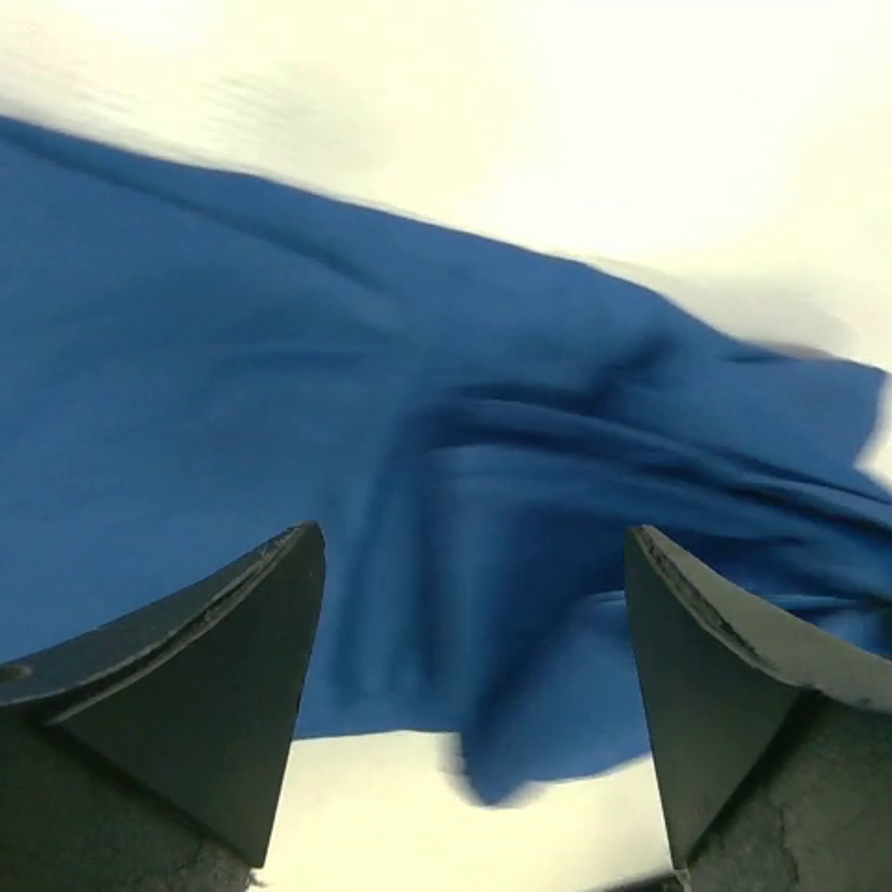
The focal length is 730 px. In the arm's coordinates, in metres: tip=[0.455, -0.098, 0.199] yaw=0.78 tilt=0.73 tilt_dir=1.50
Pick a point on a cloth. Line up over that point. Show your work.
Cloth: pixel (177, 363)
Where the gripper would land: (245, 341)
Error right in the picture ≈ -0.025 m
Error up in the picture ≈ -0.006 m
Picture right, in the arm's axes = (cos(yaw), sin(yaw)) = (cos(0.78), sin(0.78)) = (0.711, 0.703)
Picture up, in the arm's axes = (-sin(yaw), cos(yaw)) = (-0.703, 0.711)
Move = error right × picture right + error up × picture up = -0.025 × (0.711, 0.703) + (-0.006) × (-0.703, 0.711) = (-0.014, -0.022) m
Goal = tip + move = (0.455, -0.098) + (-0.014, -0.022) = (0.441, -0.120) m
Length of the move = √((-0.014)² + (-0.022)²) = 0.026 m
Lined up before the move (within 0.02 m)? 0.026 ≥ 0.02, so no
